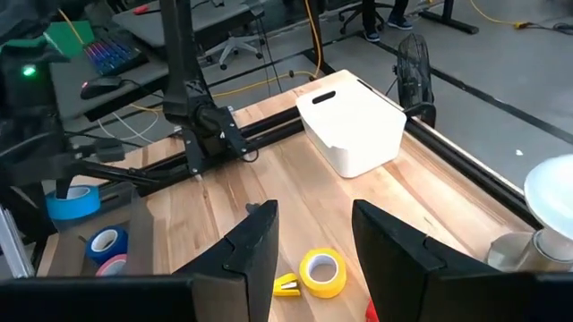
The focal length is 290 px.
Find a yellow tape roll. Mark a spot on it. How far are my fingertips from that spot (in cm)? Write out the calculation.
Where the fingertips would meet: at (320, 209), depth ≈ 10.9 cm
Yellow tape roll: at (323, 256), depth ≈ 39.3 cm
Forward = object depth - fingertip depth = 39.3 - 10.9 = 28.4 cm
Right of the fingertips ≈ 3.2 cm
Down from the fingertips ≈ 11.2 cm
Straight-line distance = sqrt(forward^2 + right^2 + down^2) = sqrt(28.4^2 + 3.2^2 + 11.2^2) = 30.7 cm
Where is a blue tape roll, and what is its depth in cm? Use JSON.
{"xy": [106, 245], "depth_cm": 47.8}
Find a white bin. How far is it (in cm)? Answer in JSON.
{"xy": [353, 122], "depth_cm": 55.1}
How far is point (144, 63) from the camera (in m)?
0.945
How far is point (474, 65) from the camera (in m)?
2.183
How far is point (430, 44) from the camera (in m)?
2.547
